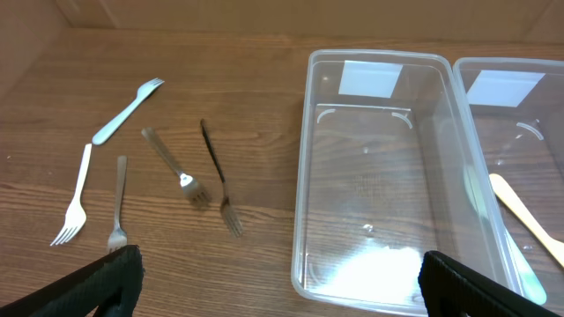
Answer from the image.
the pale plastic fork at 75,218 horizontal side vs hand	Left.
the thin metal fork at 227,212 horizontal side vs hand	Left.
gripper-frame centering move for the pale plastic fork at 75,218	27.5 centimeters left, 16.4 centimeters down.
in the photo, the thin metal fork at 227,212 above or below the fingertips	Above.
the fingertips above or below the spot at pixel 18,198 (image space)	Below.
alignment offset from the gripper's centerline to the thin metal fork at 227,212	7.2 centimeters left, 15.7 centimeters down.
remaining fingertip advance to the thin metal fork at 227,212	23.7 centimeters.
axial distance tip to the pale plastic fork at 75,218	23.1 centimeters.
